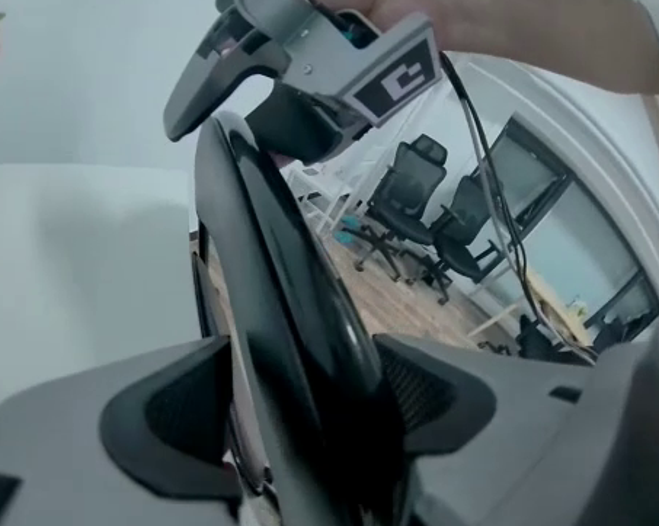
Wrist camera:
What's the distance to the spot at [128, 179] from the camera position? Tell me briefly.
Roughly 0.29m.
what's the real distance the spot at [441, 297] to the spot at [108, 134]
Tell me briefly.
About 2.65m.
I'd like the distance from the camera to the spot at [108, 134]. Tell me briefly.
0.42m or so.
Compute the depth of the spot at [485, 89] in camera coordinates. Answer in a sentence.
The spot at [485, 89] sits about 1.50m away.
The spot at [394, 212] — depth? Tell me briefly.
Approximately 1.68m.
